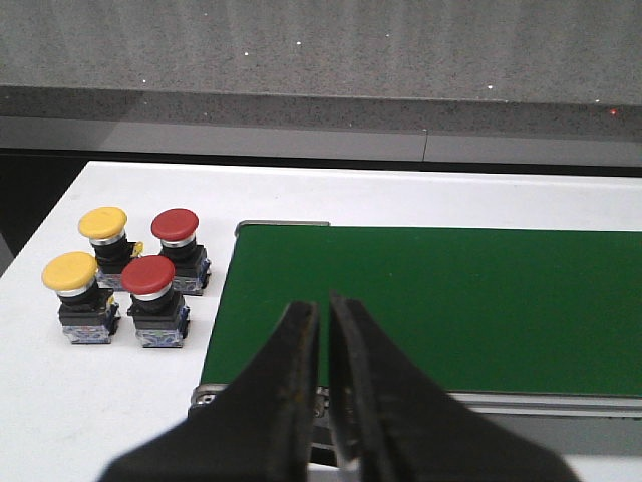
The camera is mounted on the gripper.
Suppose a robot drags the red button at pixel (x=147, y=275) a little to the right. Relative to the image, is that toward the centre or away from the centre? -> Toward the centre
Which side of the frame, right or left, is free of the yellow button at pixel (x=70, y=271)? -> Right
